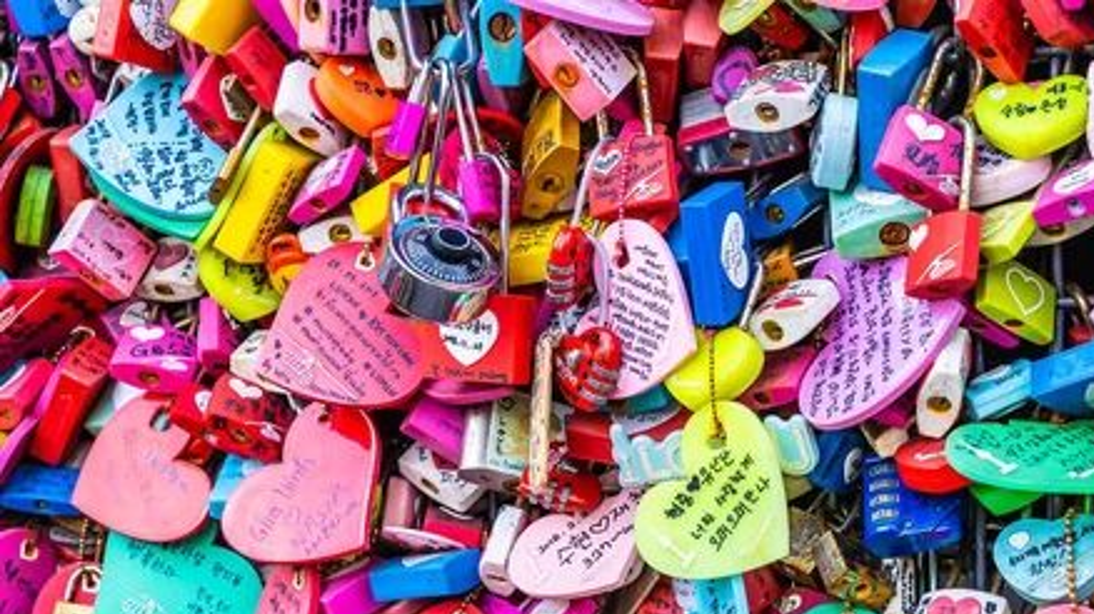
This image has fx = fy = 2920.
Prompt: What is the depth value of the yellow padlock near <548, 155>? Tell me briefly.
Response: Somewhere near 1.29 metres.

